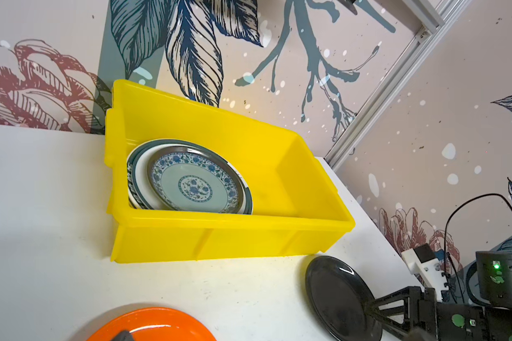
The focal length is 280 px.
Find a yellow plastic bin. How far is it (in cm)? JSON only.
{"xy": [293, 204], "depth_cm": 58.1}
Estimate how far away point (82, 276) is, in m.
0.296
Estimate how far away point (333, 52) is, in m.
0.607
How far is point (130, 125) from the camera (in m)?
0.441
